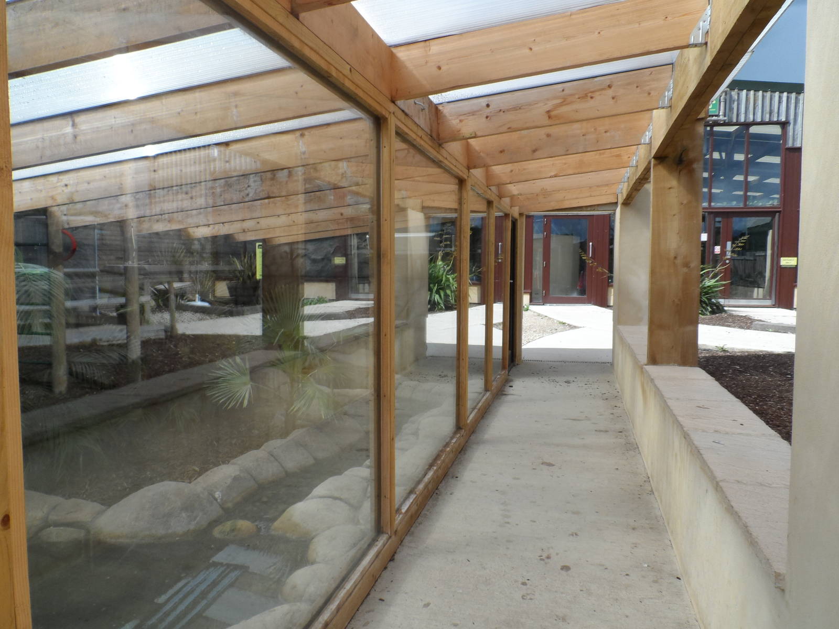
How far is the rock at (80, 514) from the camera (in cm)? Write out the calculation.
Edges: (50, 511), (102, 512)
Real span ≈ 27.4 cm
Span in pixels = sqrt((102 - 50)^2 + (512 - 511)^2) = 52 px
Focal length ≈ 580 px
Depth = focal length * real span / span in pixels = 580 * 27.4 / 52 = 305.6 cm
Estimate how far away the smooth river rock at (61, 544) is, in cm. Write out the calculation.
Edges: (36, 537), (87, 539)
Real span ≈ 25.6 cm
Span in pixels = sqrt((87 - 36)^2 + (539 - 537)^2) = 51 px
Depth = focal length * real span / span in pixels = 580 * 25.6 / 51 = 291.1 cm
